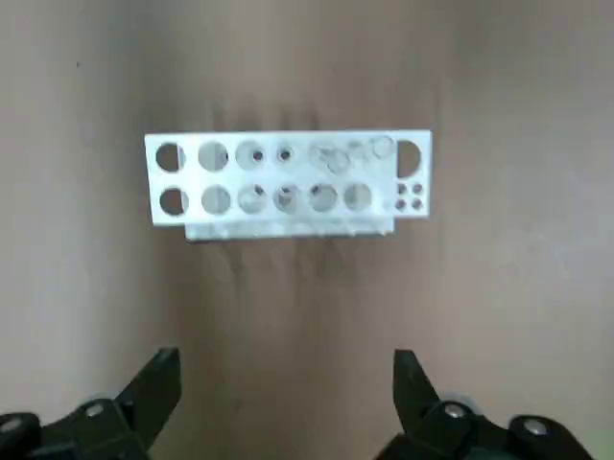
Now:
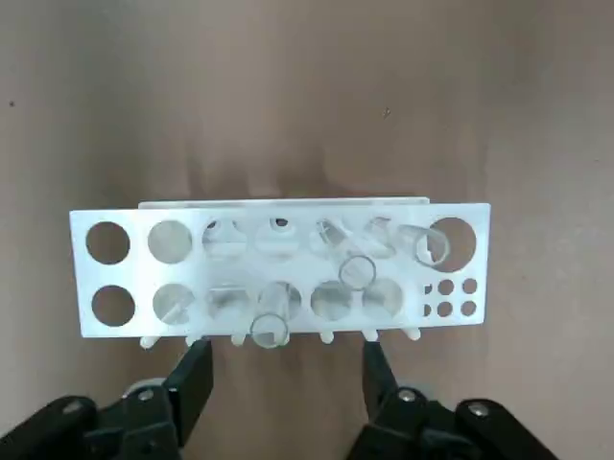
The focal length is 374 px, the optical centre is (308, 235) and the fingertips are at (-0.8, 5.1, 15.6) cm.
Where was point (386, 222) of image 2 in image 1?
[359, 147]
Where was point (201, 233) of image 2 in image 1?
[234, 151]
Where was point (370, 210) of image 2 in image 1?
[348, 137]
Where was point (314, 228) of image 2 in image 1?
[311, 149]
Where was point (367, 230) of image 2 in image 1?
[347, 151]
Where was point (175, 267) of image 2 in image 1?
[216, 174]
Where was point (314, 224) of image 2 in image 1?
[311, 146]
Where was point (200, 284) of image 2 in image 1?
[234, 185]
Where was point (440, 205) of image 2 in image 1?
[396, 132]
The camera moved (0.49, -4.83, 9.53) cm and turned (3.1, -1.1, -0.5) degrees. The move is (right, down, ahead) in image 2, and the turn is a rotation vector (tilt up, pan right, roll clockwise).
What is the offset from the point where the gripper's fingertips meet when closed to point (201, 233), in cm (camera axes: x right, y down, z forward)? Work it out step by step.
In image 1: (234, 151)
Lens distortion: small
Corrected for the turn = (234, 151) rotated by (-3.1, 1.1, 0.5) degrees = (243, 172)
Shift in y = 172 - 233 = -61 px
Pixels from centre = 172 - 235 = -63 px
Depth = (focal length * move down - pixels from centre * move ahead) / shift = (374 * (-4.83) - (-63) * 9.53) / (-61) = (-1806.42 - (-600.39)) / (-61) = -1206.03 / (-61) = 19.8 cm
Right of the camera = (x - centre x) * depth / focal length = (201 - 308) * 19.8 / 374 = -5.7 cm
Down from the camera = (y - centre y) * depth / focal length = (233 - 235) * 19.8 / 374 = -0.1 cm
Offset = (right, down, depth) - fingertips = (-5.7, -0.1, 19.8) - (-0.8, 5.1, 15.6) = (-4.9, -5.2, 4.2) cm
Between the fingers? no
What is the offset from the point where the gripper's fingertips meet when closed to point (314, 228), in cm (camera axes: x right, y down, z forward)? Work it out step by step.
In image 1: (311, 149)
Lens distortion: small
Corrected for the turn = (311, 149) rotated by (-3.1, 1.1, 0.5) degrees = (319, 170)
Shift in y = 170 - 228 = -58 px
Pixels from centre = 170 - 235 = -65 px
Depth = (focal length * move down - pixels from centre * move ahead) / shift = (374 * (-4.83) - (-65) * 9.53) / (-58) = (-1806.42 - (-619.45)) / (-58) = -1186.97 / (-58) = 20.5 cm
Right of the camera = (x - centre x) * depth / focal length = (314 - 308) * 20.5 / 374 = 0.3 cm
Down from the camera = (y - centre y) * depth / focal length = (228 - 235) * 20.5 / 374 = -0.4 cm
Offset = (right, down, depth) - fingertips = (0.3, -0.4, 20.5) - (-0.8, 5.1, 15.6) = (1.1, -5.5, 4.9) cm
Between the fingers? no
